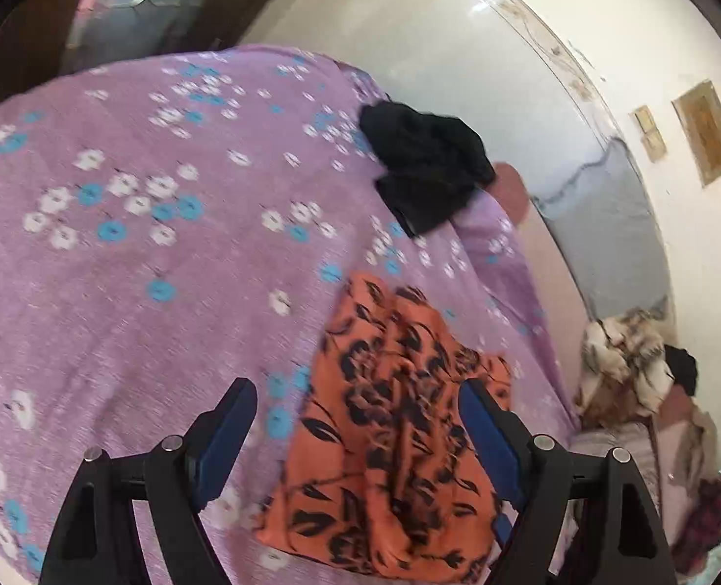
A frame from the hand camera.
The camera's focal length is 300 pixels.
[request] If I'm looking through this camera, how far away is the point @ <454, 52>?
[reply] 619 millimetres
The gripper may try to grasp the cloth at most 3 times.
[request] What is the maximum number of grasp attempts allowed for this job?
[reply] The gripper may make at most 3 grasp attempts.
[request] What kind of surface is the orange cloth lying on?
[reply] A purple flowered sheet
[request] If I'm looking through this camera, how far away is the point @ <425, 170>?
[reply] 476 millimetres
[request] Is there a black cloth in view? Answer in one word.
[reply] Yes
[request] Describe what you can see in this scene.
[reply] An orange cloth with a dark floral pattern lies between two gripper fingers on a purple flowered sheet. A crumpled black cloth lies further back on the sheet. More fabrics are piled at the right, near a pale wall.
